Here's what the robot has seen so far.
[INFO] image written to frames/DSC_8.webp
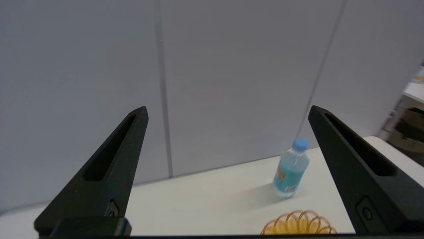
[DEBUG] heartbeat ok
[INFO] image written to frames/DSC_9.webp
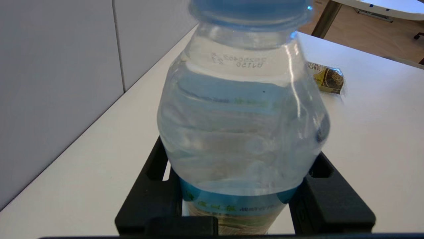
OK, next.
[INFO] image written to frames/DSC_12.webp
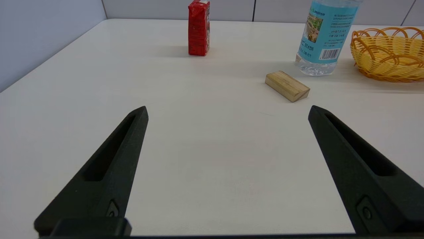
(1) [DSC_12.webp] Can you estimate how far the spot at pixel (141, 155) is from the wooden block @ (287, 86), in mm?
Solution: about 216 millimetres
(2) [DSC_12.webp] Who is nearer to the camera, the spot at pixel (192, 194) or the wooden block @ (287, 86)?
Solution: the spot at pixel (192, 194)
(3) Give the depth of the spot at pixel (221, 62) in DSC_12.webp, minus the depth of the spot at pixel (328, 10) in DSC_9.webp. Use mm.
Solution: -750 millimetres
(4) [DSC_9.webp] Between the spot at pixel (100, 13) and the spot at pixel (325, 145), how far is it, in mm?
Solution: about 265 millimetres
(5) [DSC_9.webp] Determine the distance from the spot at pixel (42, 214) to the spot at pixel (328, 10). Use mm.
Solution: about 1406 millimetres
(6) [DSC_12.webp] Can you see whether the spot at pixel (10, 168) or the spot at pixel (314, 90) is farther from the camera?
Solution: the spot at pixel (314, 90)
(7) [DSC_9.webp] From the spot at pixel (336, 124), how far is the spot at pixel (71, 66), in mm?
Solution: about 301 millimetres
